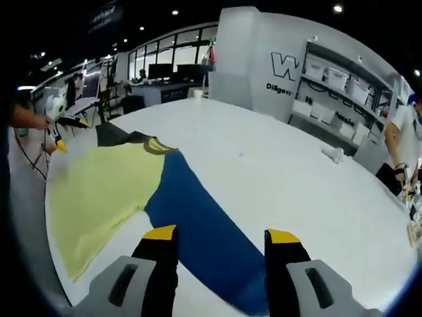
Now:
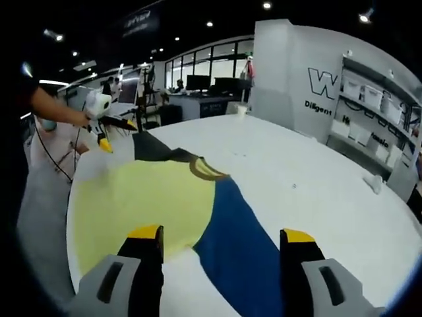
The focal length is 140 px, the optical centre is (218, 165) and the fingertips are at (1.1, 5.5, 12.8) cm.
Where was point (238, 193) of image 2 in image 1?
[184, 162]
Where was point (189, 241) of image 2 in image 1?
[139, 204]
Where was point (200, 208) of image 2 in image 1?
[150, 178]
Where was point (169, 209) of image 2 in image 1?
[125, 181]
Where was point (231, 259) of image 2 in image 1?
[176, 216]
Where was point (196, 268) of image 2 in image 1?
[147, 226]
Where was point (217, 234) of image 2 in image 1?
[164, 196]
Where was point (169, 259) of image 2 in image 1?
[124, 221]
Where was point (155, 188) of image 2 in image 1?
[114, 167]
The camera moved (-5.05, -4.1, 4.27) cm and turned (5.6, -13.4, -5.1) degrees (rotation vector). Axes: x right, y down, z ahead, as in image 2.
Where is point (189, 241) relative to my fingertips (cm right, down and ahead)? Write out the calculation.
Same point in image 1: (139, 204)
Lens distortion: too large to triangulate
Depth by eye ≈ 20.6 cm
Right of the camera ≈ -4.9 cm
Down from the camera ≈ 12.7 cm
From the fingertips = (right, down, depth) - fingertips = (-4.9, 12.7, 20.6) - (1.1, 5.5, 12.8) = (-6.0, 7.2, 7.8) cm
Between the fingers? no
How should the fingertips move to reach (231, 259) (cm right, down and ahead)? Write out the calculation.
Same point in image 1: (176, 216)
Lens distortion: too large to triangulate
Depth by eye ≈ 19.0 cm
Right of the camera ≈ 2.0 cm
Down from the camera ≈ 15.2 cm
From the fingertips = (right, down, depth) - fingertips = (2.0, 15.2, 19.0) - (1.1, 5.5, 12.8) = (0.9, 9.7, 6.2) cm
Between the fingers? no
